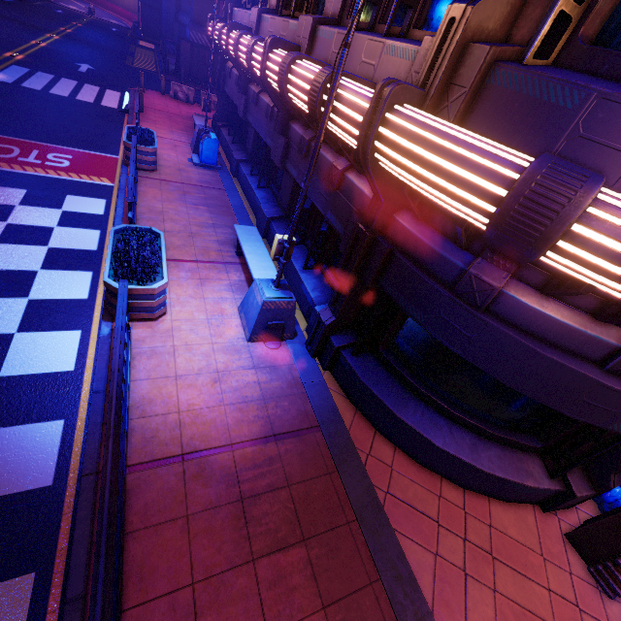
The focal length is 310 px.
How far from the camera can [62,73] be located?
18016mm

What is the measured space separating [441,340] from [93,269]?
7365mm

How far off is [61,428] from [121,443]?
1.00m

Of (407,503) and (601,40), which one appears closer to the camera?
(601,40)

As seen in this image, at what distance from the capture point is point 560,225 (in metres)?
2.66

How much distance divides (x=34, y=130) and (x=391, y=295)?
572 inches

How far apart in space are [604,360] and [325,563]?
4.38 meters

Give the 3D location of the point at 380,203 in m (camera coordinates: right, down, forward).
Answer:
(1.07, -1.63, 4.73)

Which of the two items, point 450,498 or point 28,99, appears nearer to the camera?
point 450,498

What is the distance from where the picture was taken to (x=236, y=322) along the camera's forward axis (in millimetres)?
6820

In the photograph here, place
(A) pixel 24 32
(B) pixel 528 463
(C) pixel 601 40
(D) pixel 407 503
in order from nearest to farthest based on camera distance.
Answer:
(C) pixel 601 40 < (D) pixel 407 503 < (B) pixel 528 463 < (A) pixel 24 32

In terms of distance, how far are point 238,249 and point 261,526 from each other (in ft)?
21.8

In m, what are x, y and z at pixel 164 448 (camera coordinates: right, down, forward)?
(-2.11, 2.00, 4.48)

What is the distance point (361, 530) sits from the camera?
4441 mm

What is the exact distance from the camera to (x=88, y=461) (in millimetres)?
4090

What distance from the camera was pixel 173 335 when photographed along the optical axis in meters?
6.05

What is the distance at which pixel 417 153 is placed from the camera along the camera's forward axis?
344 cm

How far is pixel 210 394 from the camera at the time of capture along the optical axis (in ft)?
17.5

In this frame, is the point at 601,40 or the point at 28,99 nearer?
the point at 601,40

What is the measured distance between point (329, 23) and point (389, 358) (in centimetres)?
742

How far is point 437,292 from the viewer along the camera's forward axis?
14.1ft

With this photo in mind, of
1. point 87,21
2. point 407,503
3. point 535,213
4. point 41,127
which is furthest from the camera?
point 87,21

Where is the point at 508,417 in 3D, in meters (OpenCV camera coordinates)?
(3.36, 1.81, 5.25)
